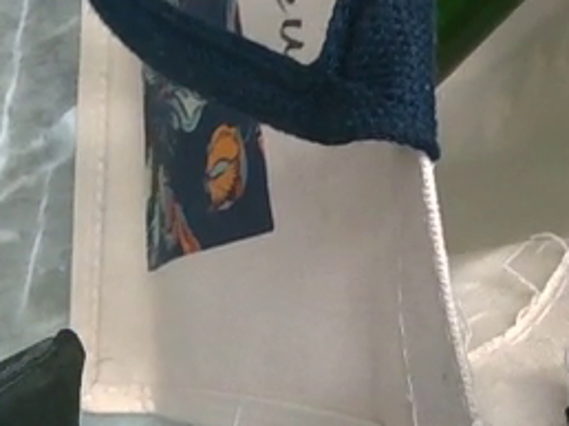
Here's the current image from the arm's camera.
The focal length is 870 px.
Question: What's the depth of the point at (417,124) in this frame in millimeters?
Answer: 134 mm

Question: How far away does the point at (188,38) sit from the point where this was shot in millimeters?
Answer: 191 mm

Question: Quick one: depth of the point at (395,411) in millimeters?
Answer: 161 mm

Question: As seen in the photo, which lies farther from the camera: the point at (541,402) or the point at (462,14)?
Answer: The point at (462,14)

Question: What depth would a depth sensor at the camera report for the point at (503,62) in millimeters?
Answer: 324 mm

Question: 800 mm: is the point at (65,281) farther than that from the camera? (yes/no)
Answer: No

